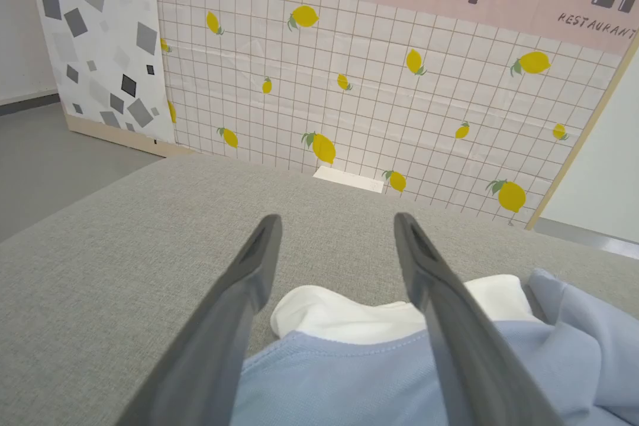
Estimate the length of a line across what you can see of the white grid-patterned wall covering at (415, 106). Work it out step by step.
Physical span ≈ 125.0 cm
Opposite edges: (164, 53), (575, 141)
Span in pixels = √((575 - 164)² + (141 - 53)²) = 420 px
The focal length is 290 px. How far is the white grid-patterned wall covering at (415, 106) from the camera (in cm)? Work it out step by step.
Distance = focal length × physical span / span in pixels = 290 × 125.0 / 420 = 86.3 cm
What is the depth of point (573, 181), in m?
0.959
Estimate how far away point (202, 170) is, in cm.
42.0
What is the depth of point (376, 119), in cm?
86.5
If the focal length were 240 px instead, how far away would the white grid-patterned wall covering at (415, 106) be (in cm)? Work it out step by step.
Distance = focal length × physical span / span in pixels = 240 × 125.0 / 420 = 71.4 cm
